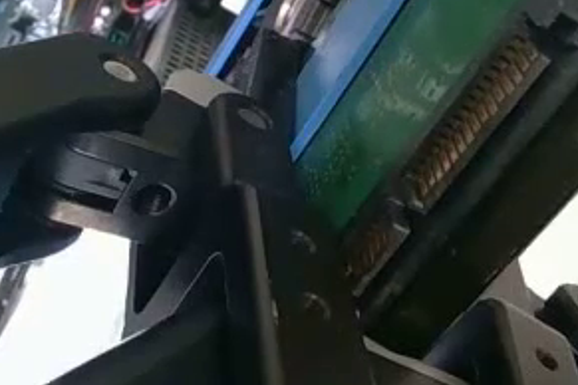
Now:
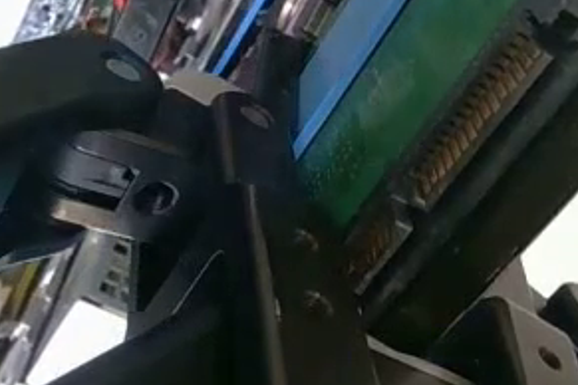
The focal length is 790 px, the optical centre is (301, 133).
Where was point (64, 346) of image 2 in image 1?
hidden
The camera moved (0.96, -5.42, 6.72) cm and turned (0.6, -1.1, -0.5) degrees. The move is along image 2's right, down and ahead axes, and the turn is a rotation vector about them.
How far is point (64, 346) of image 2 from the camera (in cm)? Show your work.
Same point in image 1: hidden, so can't triangulate
Estimated depth ≈ 24.3 cm
